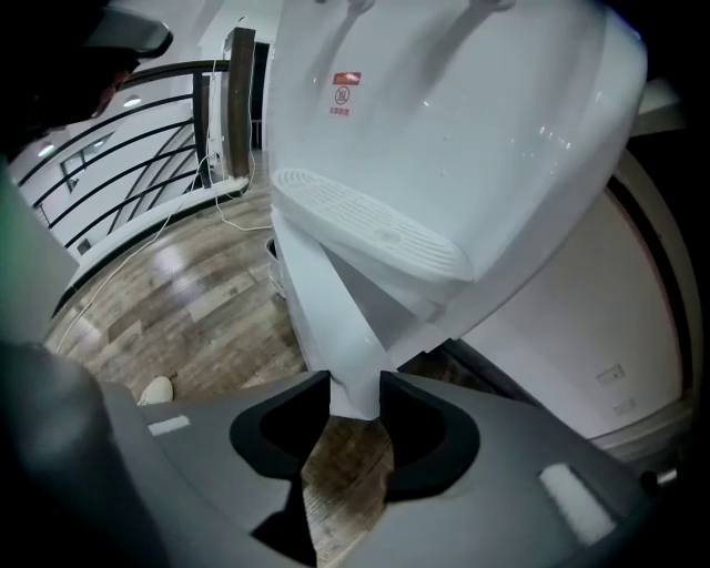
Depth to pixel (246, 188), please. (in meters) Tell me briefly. Judging by eye, pixel (246, 188) is 1.104 m from the camera.
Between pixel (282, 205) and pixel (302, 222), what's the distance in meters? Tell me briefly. The estimated distance from pixel (302, 222) to pixel (282, 205) is 0.035 m.
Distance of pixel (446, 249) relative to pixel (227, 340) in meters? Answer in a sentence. In the real scene, pixel (227, 340) and pixel (446, 249) are separated by 0.598 m, point to point.
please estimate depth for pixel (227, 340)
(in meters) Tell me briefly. The camera's distance to pixel (227, 340) comes out to 0.436 m.
